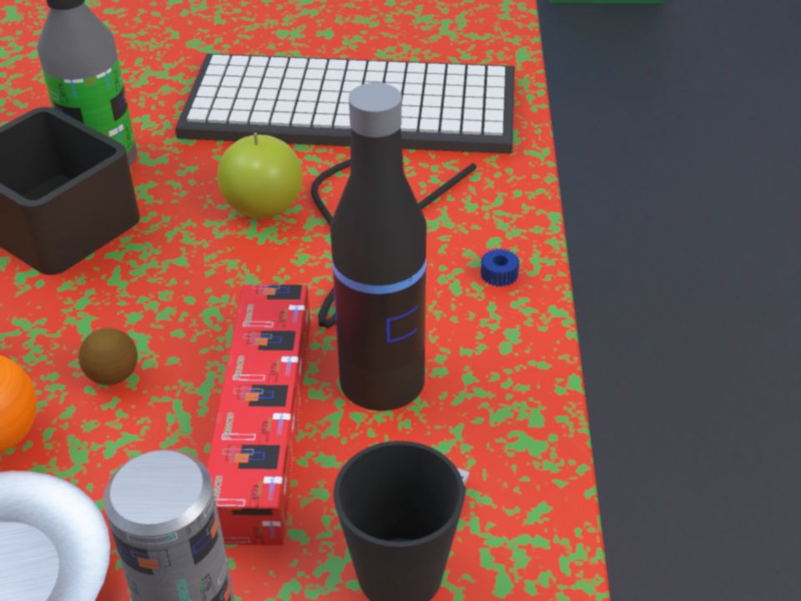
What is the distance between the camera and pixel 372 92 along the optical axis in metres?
0.628

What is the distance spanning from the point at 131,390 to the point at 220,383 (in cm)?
6.2

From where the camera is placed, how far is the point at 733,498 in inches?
63.59

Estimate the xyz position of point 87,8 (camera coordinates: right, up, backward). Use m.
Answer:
(-0.250, 0.233, -0.885)

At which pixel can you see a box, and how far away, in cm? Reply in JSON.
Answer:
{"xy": [259, 413], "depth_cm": 70.6}

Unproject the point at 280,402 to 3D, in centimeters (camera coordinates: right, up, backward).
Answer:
(-7.7, -6.6, -71.3)

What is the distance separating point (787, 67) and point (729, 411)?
3.560 feet

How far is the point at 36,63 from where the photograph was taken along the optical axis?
3.603 feet

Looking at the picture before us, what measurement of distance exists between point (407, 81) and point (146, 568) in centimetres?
60.9

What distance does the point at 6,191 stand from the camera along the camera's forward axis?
83.2 cm

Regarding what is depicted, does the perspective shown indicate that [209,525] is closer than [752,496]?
Yes

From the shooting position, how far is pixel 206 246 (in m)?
0.889

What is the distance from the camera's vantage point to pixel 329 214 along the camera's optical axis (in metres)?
0.908

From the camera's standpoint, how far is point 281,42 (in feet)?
3.695

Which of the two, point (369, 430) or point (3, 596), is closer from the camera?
point (3, 596)

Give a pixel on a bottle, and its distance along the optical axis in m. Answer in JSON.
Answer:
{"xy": [379, 260], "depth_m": 0.667}

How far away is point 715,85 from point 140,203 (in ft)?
5.916

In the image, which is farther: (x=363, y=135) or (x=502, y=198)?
(x=502, y=198)

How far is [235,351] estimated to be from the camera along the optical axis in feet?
2.450
